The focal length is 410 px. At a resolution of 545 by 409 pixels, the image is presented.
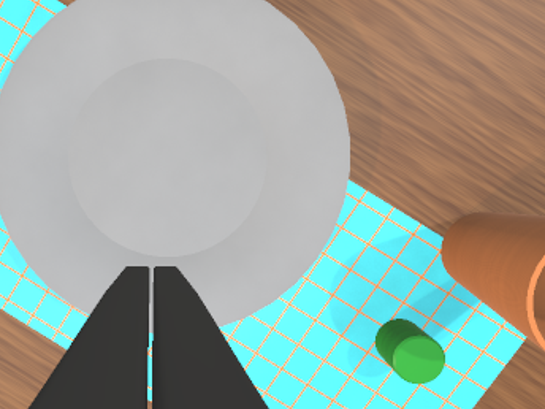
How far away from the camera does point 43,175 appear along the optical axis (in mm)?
259

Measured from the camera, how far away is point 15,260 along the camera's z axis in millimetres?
272

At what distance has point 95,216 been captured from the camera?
278mm

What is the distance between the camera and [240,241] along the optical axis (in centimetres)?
30.4

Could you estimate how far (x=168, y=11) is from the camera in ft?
0.851

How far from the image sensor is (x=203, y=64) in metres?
0.279

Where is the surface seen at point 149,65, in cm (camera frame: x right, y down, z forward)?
(-9.1, -9.9, 27.0)

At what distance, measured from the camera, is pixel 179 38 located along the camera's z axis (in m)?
0.268

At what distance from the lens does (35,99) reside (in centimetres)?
24.6
